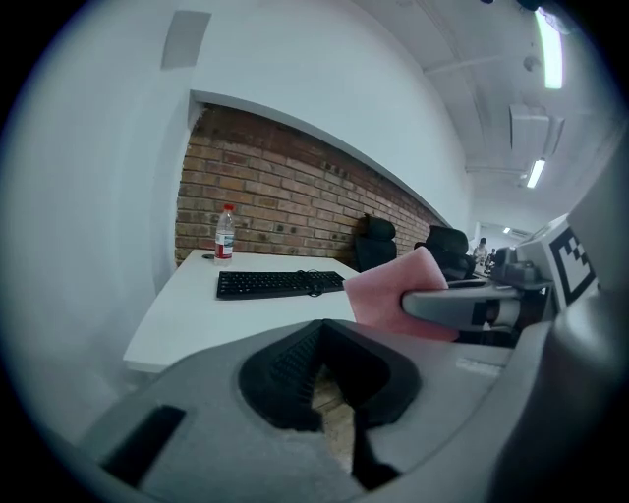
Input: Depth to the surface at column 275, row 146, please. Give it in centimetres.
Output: The surface at column 275, row 146 sits 65.1 centimetres from the camera.
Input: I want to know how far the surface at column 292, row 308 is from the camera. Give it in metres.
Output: The range from the camera to the surface at column 292, row 308 is 0.366 metres.
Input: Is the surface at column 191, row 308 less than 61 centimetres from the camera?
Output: yes
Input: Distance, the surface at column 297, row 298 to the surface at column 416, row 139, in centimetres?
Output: The surface at column 297, row 298 and the surface at column 416, row 139 sit about 154.5 centimetres from each other.
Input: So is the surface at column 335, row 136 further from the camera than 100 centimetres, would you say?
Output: no
